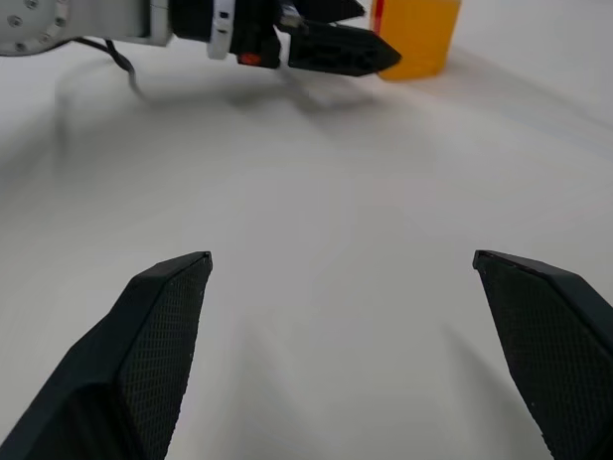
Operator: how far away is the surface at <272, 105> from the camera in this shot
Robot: It's 278 mm away.
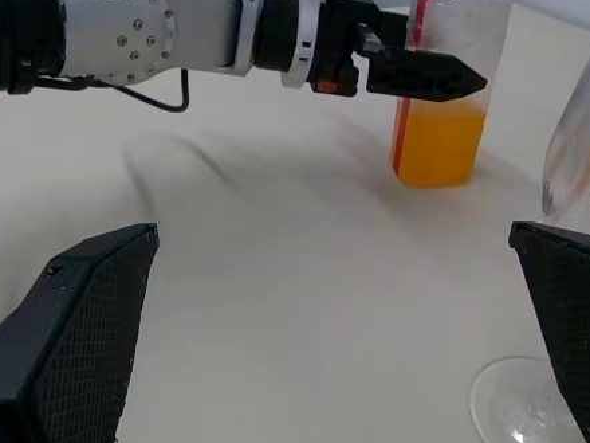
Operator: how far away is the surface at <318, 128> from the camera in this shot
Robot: It's 446 mm away.
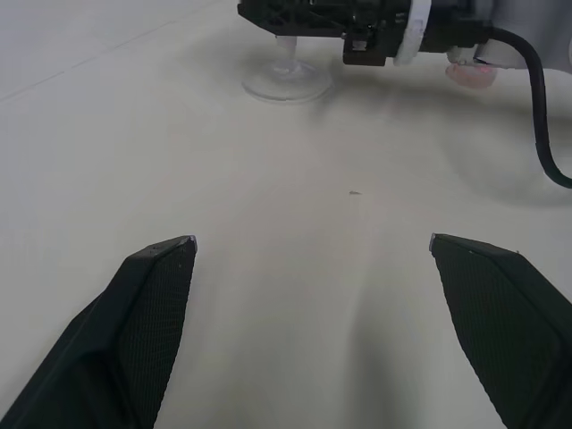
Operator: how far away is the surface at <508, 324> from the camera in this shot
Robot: It's 69 mm away.
